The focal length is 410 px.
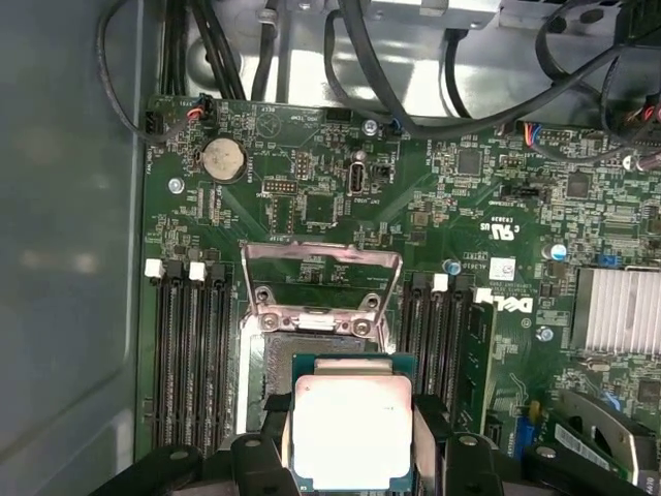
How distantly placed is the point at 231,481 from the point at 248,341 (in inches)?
4.70

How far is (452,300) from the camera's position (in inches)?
7.97

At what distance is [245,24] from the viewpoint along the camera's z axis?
21.8 cm

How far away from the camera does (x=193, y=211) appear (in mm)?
208

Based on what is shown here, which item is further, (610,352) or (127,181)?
(610,352)

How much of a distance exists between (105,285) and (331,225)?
109mm

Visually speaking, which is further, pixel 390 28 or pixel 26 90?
pixel 390 28

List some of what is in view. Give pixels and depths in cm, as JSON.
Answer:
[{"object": "cpu", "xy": [352, 420], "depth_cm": 14.4}, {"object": "open socket", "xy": [277, 364], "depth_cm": 21.1}, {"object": "heatsink", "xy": [620, 311], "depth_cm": 20.4}]

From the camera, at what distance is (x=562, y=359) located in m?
0.219

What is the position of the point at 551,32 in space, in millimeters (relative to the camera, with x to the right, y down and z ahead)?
(120, -120, 220)

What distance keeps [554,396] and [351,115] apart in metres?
0.185

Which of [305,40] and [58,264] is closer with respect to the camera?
[58,264]

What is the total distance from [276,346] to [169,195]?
0.309ft

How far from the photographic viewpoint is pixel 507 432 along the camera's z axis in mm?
221

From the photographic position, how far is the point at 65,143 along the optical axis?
0.142 m

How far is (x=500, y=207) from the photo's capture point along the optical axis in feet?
0.696

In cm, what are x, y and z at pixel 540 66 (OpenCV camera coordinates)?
(10.4, -9.2, 20.0)

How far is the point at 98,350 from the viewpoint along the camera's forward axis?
0.179 m
